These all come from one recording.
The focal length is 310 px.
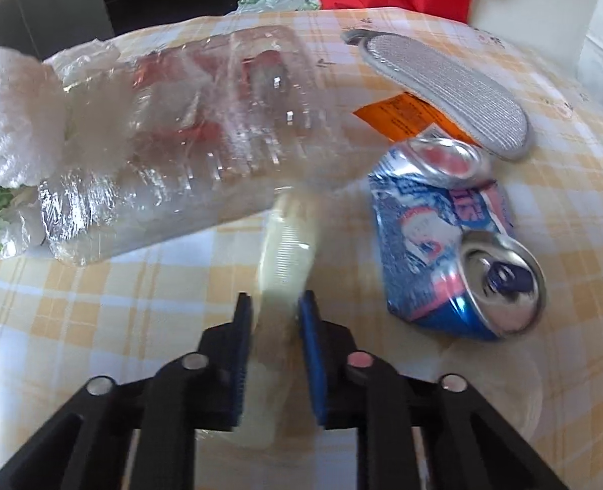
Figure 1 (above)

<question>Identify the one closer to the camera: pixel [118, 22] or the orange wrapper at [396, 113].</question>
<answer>the orange wrapper at [396, 113]</answer>
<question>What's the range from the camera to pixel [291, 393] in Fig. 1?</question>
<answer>approximately 11.6 cm</answer>
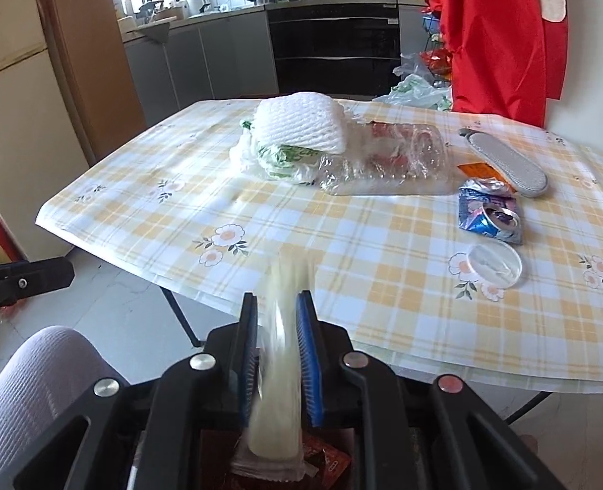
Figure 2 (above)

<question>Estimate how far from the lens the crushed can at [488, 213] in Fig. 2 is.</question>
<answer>approximately 30.1 cm</answer>
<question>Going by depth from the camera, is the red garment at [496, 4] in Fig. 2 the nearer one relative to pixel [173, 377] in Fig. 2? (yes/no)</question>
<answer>no</answer>
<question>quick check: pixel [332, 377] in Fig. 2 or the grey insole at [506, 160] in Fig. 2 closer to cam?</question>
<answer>pixel [332, 377] in Fig. 2</answer>
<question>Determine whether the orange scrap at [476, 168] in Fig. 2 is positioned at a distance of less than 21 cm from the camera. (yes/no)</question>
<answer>no</answer>
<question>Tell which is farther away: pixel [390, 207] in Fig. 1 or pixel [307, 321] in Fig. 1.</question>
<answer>pixel [390, 207] in Fig. 1</answer>
